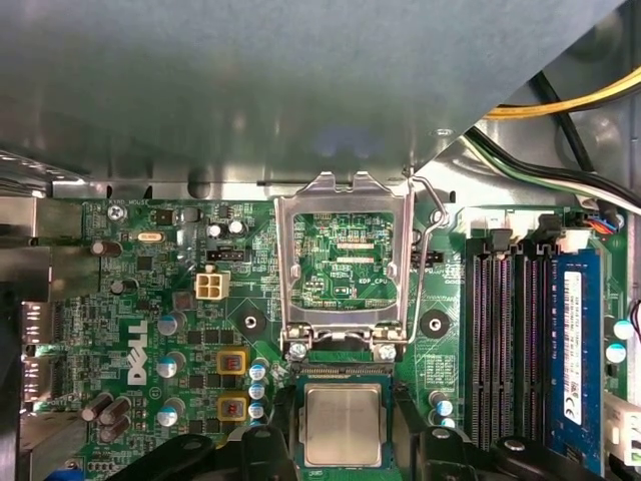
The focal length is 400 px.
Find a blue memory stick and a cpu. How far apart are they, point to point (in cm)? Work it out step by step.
Blue memory stick: at (575, 340), depth ≈ 14.1 cm
Cpu: at (342, 423), depth ≈ 15.3 cm
Gap in the image plane ≈ 9.1 cm
Depth gap = 15.3 − 14.1 = 1.2 cm
Distance = √(gap in the image plane² + depth gap²) = √(9.1² + 1.2²) = 9.2 cm
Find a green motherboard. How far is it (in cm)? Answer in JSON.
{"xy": [150, 301], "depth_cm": 16.3}
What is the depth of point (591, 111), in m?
0.176
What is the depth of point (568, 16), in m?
0.048
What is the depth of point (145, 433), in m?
0.162
